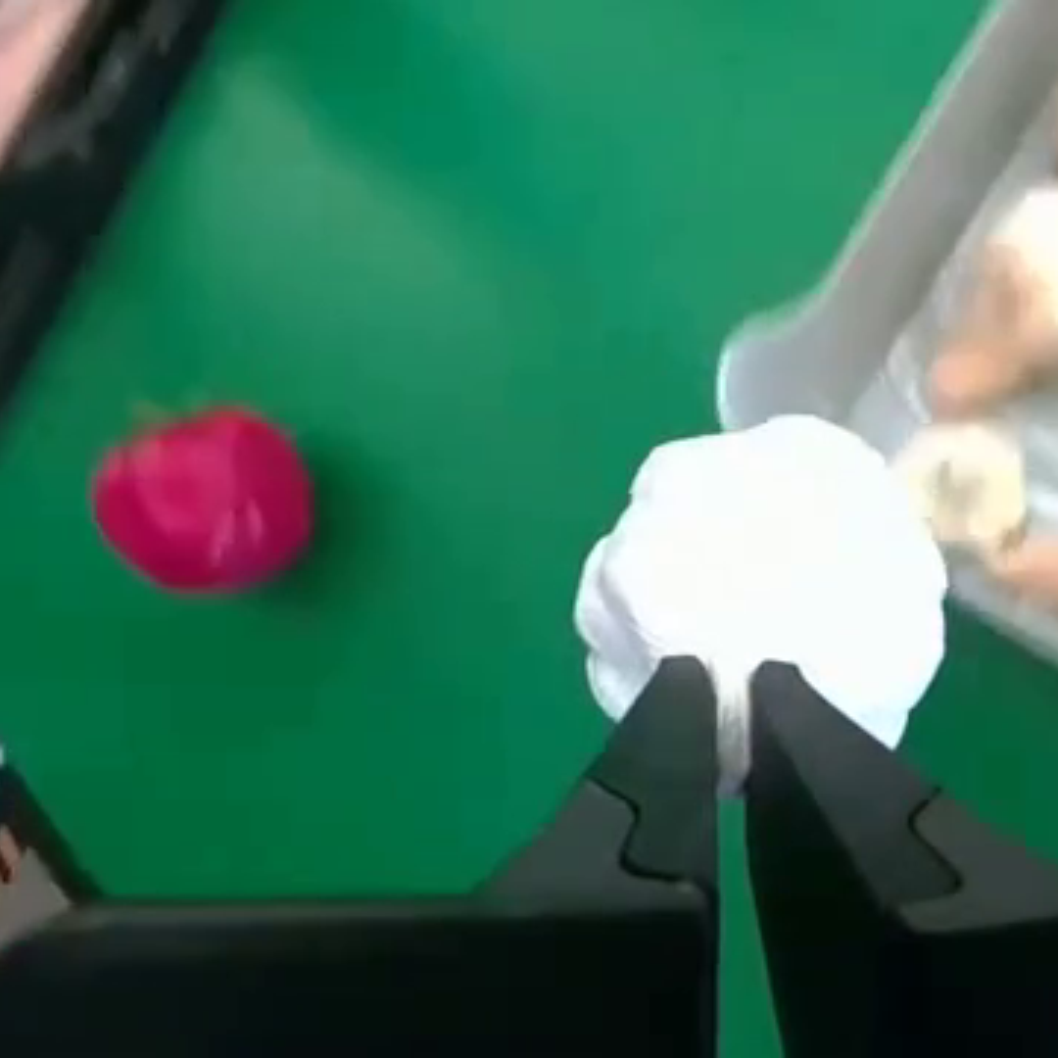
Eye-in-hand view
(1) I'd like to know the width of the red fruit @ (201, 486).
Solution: From the image, the width of the red fruit @ (201, 486) is estimated at 6.5 centimeters.
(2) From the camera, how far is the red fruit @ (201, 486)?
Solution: Seen from the camera, the red fruit @ (201, 486) lies at a depth of 30.7 centimeters.
